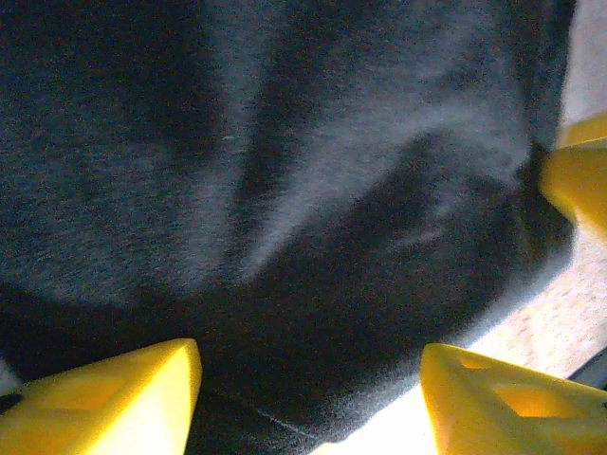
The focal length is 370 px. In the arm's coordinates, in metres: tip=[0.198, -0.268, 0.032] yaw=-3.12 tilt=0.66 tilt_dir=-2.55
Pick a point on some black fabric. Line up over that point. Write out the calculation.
Black fabric: at (291, 185)
Going straight down, the gripper lands at: (275, 337)
Offset right in the image ≈ 0.004 m
Offset up in the image ≈ 0.044 m
Image right, in the arm's axes = (cos(yaw), sin(yaw)) = (cos(-3.12), sin(-3.12)) = (-1.000, -0.022)
Image up, in the arm's axes = (-sin(yaw), cos(yaw)) = (0.022, -1.000)
Move = offset right × image right + offset up × image up = 0.004 × (-1.000, -0.022) + 0.044 × (0.022, -1.000) = (-0.003, -0.044) m
Goal = tip + move = (0.198, -0.268) + (-0.003, -0.044) = (0.195, -0.312) m
Distance to move = √((-0.003)² + (-0.044)²) = 0.044 m
Lined up before the move (within 0.02 m)? 0.044 ≥ 0.02, so no
